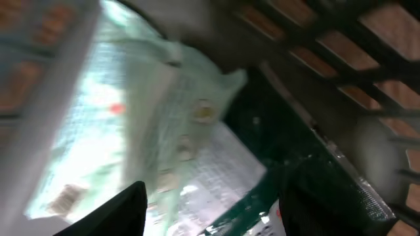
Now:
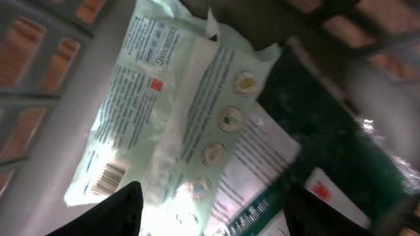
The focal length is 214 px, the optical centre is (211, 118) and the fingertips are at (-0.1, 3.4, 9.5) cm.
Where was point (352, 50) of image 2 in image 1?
[322, 78]
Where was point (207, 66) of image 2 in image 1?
[166, 93]
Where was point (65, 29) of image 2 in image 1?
[22, 53]
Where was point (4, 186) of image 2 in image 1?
out of view
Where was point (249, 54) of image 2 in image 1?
[211, 82]
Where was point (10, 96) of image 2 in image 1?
out of view
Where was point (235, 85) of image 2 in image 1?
[193, 114]
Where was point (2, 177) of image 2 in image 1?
out of view
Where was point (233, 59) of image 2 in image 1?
[192, 87]
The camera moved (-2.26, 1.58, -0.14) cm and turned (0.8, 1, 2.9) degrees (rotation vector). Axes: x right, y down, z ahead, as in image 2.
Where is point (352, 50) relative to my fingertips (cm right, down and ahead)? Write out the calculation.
Same point in image 1: (322, 78)
Lens distortion: small
With the camera's turn undone = (322, 78) rotated by (-0.8, -1, -2.9) degrees = (315, 76)
Shift in x = 315 - 352 = -37 px
Pixels from centre = 315 - 211 = 104 px
Depth = (focal length * move right - pixels from centre * move ahead) / shift = (214 * (-2.26) - 104 * (-0.14)) / (-37) = (-483.64 - (-14.56)) / (-37) = -469.08 / (-37) = 12.7 cm
Right of the camera = (x - centre x) * depth / focal length = (352 - 211) * 12.7 / 214 = 8.4 cm
Down from the camera = (y - centre y) * depth / focal length = (50 - 118) * 12.7 / 214 = -4.0 cm
From the fingertips = (right, down, depth) - fingertips = (8.4, -4.0, 12.7) - (-0.1, 3.4, 9.5) = (8.5, -7.4, 3.2) cm
Would closing now pinch that exact spot? no
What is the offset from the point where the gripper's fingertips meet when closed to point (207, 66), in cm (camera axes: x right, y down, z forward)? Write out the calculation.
Same point in image 1: (166, 93)
Lens distortion: small
With the camera's turn undone = (166, 93) rotated by (-0.8, -1, -2.9) degrees = (161, 98)
Shift in x = 161 - 207 = -46 px
Pixels from centre = 161 - 211 = -50 px
Depth = (focal length * move right - pixels from centre * move ahead) / shift = (214 * (-2.26) - (-50) * (-0.14)) / (-46) = (-483.64 - 7) / (-46) = -490.64 / (-46) = 10.7 cm
Right of the camera = (x - centre x) * depth / focal length = (207 - 211) * 10.7 / 214 = -0.2 cm
Down from the camera = (y - centre y) * depth / focal length = (66 - 118) * 10.7 / 214 = -2.6 cm
From the fingertips = (right, down, depth) - fingertips = (-0.2, -2.6, 10.7) - (-0.1, 3.4, 9.5) = (-0.1, -6.0, 1.2) cm
Would closing now pinch that exact spot? no
